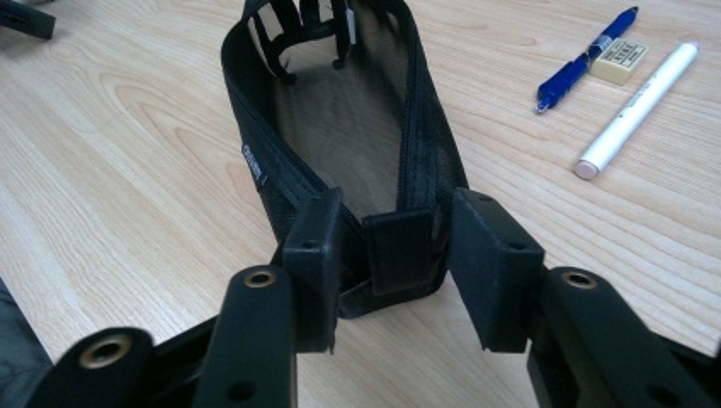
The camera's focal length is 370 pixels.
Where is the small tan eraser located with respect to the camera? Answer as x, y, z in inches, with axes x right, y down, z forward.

(6.5, -3.5, 9.4)

